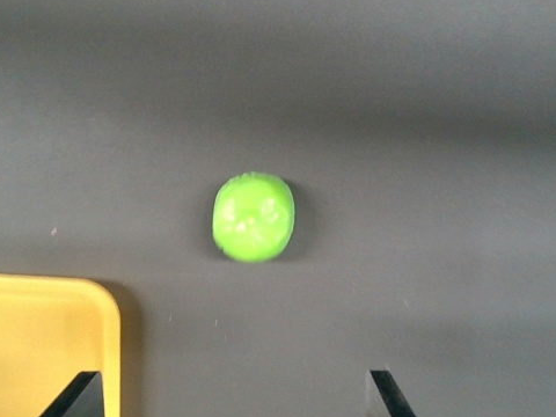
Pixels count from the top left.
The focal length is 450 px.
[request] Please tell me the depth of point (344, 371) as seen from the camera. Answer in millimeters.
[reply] 417 millimeters.
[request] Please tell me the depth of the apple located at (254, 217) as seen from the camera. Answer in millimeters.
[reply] 338 millimeters.
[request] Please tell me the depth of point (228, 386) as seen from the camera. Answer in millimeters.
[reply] 415 millimeters.
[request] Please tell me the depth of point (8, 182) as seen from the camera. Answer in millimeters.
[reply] 395 millimeters.
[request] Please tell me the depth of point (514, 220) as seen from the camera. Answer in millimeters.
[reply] 411 millimeters.
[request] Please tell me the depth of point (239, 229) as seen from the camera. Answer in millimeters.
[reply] 340 millimeters.
